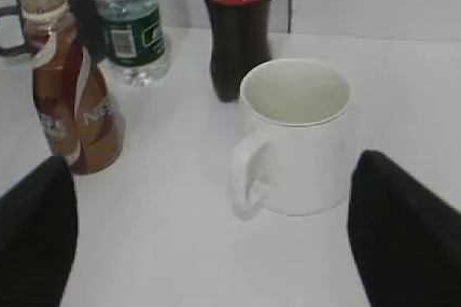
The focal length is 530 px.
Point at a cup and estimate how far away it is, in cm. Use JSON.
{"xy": [293, 161], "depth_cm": 35.1}
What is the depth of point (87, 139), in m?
0.406
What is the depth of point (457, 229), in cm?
8.5
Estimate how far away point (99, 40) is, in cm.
55.3
